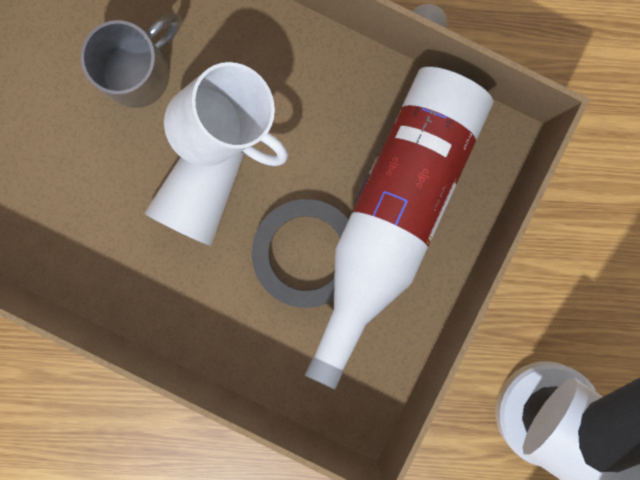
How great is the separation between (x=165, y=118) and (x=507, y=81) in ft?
1.065

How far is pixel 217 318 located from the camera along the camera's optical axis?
1.122 meters

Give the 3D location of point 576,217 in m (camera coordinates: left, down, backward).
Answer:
(-0.266, -0.023, -1.126)

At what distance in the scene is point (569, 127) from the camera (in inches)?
37.70

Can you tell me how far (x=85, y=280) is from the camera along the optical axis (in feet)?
3.682

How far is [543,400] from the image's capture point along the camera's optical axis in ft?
3.405

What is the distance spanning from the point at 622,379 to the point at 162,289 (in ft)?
1.590

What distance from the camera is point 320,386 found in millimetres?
1121

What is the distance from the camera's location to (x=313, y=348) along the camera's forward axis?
3.680ft

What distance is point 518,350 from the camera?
3.690ft

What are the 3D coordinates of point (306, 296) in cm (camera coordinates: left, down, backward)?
(1.4, 5.7, -109.8)

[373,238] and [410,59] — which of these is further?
[410,59]

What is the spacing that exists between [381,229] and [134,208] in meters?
0.298

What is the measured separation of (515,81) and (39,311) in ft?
1.629

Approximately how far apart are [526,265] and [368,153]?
0.658ft

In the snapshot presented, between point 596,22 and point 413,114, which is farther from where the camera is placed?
point 596,22

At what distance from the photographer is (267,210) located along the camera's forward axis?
1.123m

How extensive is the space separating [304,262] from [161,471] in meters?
0.262

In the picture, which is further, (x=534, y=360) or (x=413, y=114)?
(x=534, y=360)

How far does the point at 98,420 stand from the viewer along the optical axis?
1.124 meters

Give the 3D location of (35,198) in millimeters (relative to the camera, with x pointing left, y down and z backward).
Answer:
(294, -43, -1123)
